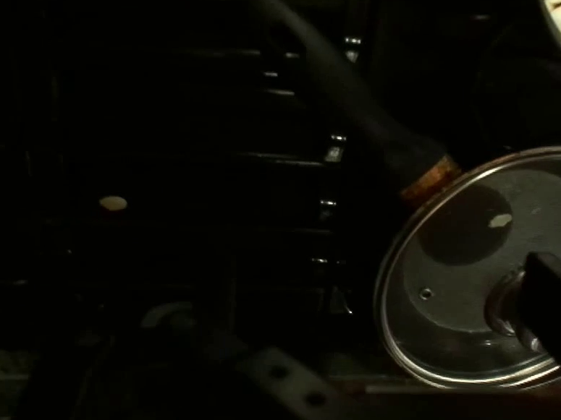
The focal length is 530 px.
Which is farther out, pixel (373,141) or the pale fleck near (500,221)?
Answer:
the pale fleck near (500,221)
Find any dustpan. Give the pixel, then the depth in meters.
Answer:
no dustpan in view
Along the viewing direction, how far away is pixel (540,232)? Measure in meters.
Answer:
around 0.386 metres
